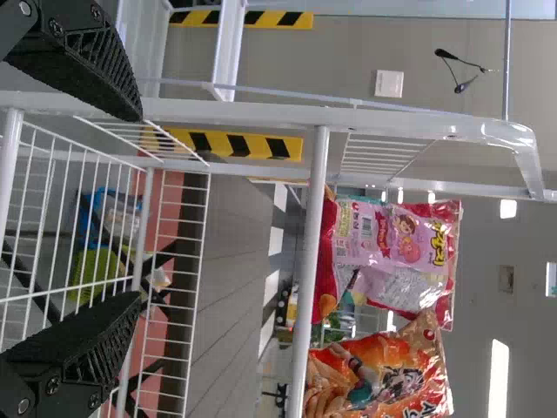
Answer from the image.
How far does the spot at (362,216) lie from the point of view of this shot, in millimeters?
Roughly 475 mm.
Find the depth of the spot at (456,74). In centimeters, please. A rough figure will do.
152 cm from the camera.
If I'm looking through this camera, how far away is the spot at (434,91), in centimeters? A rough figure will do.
Depth: 153 cm.
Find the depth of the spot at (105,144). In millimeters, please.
Around 1457 mm.
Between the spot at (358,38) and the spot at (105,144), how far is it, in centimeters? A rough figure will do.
Roughly 125 cm in a straight line.
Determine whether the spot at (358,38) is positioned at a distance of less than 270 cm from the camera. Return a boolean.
True
